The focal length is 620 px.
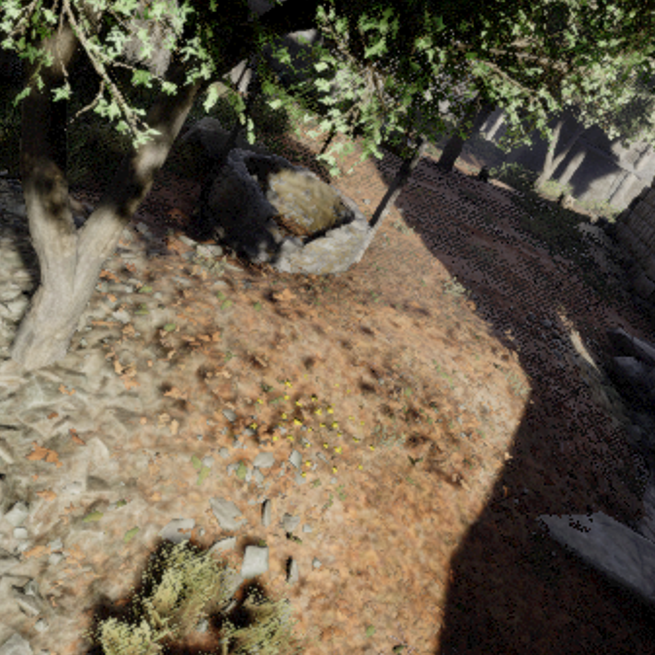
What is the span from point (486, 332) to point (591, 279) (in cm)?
561

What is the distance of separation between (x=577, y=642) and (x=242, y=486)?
2.80 metres

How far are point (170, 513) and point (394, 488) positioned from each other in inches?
69.4

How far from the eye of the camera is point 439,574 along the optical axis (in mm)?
4822

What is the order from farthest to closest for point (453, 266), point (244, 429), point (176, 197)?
point (453, 266) → point (176, 197) → point (244, 429)

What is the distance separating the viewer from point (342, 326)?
6.26 metres

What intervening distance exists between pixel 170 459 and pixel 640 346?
332 inches

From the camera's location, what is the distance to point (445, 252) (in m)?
9.94

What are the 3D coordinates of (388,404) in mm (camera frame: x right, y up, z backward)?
(549, -623, -5458)

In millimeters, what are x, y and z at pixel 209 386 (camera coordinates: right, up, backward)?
(-882, -418, -5096)

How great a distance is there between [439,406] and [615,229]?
13833mm

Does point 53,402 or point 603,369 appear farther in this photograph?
point 603,369

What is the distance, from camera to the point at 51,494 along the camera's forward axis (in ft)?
13.4

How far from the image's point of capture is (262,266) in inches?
276

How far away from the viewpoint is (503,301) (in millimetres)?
9203

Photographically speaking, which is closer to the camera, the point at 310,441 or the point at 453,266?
the point at 310,441

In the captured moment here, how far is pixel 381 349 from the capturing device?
6.16 m

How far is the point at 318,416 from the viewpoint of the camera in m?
5.34

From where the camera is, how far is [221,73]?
12.5ft

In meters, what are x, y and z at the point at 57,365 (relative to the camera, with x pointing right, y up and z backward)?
(-1.83, -0.22, -4.65)

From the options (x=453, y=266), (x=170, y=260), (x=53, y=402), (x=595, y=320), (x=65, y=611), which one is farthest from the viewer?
(x=595, y=320)

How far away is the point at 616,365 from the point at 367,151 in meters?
8.28

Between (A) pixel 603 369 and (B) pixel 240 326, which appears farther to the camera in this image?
(A) pixel 603 369
